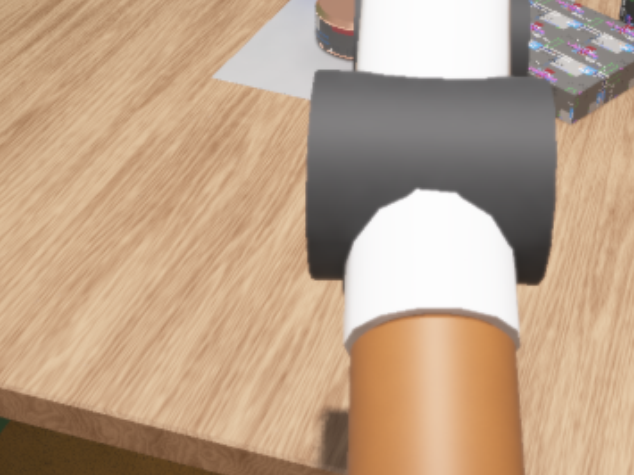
Operator: How far does the camera sit from pixel [440, 275] (millimetres)?
Robot: roughly 337 mm
Operator: Roughly how much farther back than pixel [454, 204] is pixel [334, 11] (millimetres)?
Robot: roughly 501 mm
Operator: For this image, is pixel [436, 158] less than 300 mm away from the camera?
Robot: no
